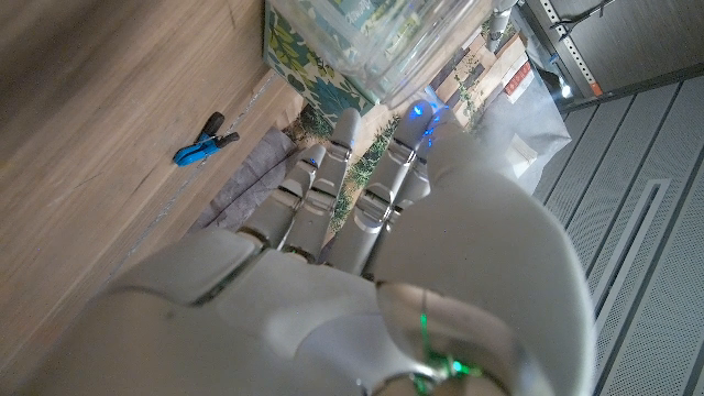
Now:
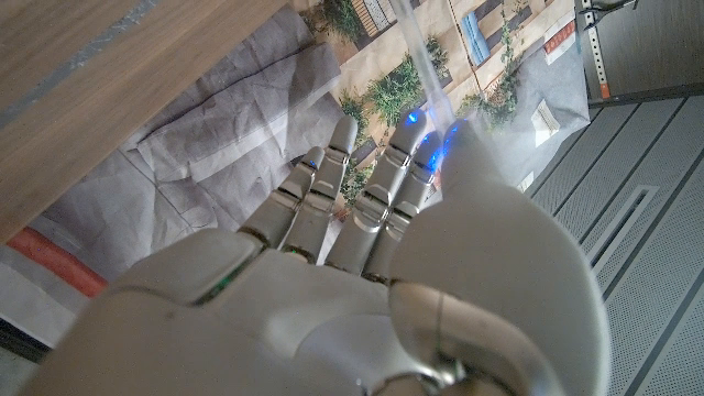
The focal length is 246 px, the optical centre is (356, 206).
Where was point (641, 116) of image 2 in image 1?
[639, 107]
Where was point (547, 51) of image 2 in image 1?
[508, 93]
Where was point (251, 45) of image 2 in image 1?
[248, 164]
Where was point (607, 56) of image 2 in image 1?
[589, 59]
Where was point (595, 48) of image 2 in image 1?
[575, 54]
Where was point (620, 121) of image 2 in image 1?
[619, 116]
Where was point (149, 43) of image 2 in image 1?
[173, 213]
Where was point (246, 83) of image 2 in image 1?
[249, 193]
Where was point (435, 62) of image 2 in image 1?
hidden
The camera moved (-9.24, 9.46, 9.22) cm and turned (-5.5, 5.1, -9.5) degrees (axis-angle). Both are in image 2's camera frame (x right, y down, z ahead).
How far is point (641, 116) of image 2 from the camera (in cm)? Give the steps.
Same point in image 1: (639, 107)
Lens distortion: small, but non-square pixels can throw off triangulation
Depth by eye: about 160.0 cm
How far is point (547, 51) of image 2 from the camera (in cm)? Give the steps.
Same point in image 1: (508, 93)
Lens distortion: small, but non-square pixels can throw off triangulation
Depth by eye: about 79.5 cm
